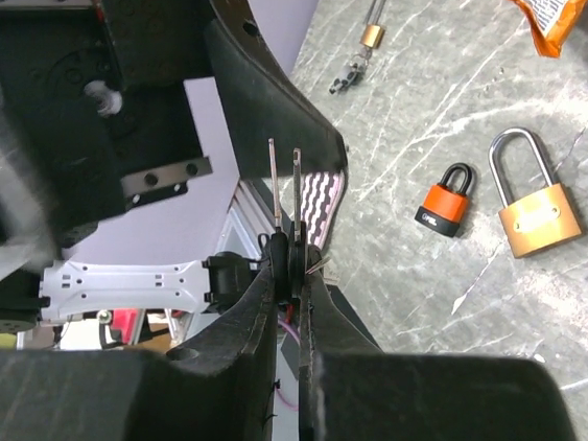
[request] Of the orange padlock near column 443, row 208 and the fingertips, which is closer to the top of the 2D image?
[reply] the orange padlock near column 443, row 208
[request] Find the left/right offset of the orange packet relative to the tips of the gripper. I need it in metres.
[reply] right by 0.179 m
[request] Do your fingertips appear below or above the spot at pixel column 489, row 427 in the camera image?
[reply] above
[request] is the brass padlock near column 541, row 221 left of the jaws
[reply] no
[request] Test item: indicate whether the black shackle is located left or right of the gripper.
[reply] right
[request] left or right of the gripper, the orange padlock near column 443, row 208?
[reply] right
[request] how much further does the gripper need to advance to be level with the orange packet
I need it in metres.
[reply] approximately 0.227 m
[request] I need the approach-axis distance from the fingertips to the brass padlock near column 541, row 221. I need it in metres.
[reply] approximately 0.136 m
